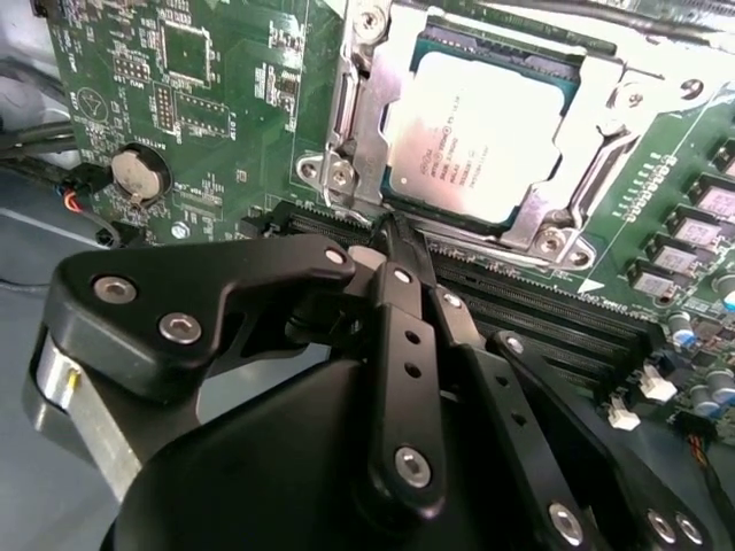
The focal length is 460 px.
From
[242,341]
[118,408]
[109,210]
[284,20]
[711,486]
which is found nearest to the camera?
[118,408]

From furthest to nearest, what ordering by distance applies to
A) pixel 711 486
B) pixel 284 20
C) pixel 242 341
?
1. pixel 711 486
2. pixel 284 20
3. pixel 242 341

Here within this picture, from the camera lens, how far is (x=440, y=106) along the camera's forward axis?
4.92 inches

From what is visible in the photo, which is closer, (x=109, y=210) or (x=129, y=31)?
(x=129, y=31)

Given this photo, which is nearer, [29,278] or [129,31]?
[129,31]

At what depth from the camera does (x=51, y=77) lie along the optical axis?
0.604 feet

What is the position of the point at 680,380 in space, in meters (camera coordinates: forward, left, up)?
(0.150, -0.105, -0.036)

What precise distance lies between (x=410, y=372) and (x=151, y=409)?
4.5cm

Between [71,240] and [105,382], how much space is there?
164 millimetres

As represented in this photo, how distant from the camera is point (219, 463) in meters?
0.060

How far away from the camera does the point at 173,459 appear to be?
58 millimetres

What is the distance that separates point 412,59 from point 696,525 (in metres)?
0.120

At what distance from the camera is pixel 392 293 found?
10.9 centimetres

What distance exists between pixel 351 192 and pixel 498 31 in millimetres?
64

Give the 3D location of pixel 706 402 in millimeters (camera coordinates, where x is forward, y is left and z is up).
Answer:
(164, -124, -48)

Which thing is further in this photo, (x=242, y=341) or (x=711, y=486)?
(x=711, y=486)

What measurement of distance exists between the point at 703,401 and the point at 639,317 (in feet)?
0.139

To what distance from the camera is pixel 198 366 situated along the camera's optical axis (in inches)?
2.76

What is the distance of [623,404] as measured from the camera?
0.167 meters

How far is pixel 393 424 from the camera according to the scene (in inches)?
2.72

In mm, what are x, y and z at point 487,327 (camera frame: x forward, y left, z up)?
(176, -47, -22)

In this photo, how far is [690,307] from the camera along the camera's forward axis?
151 mm

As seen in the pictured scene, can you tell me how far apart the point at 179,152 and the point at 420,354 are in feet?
0.419
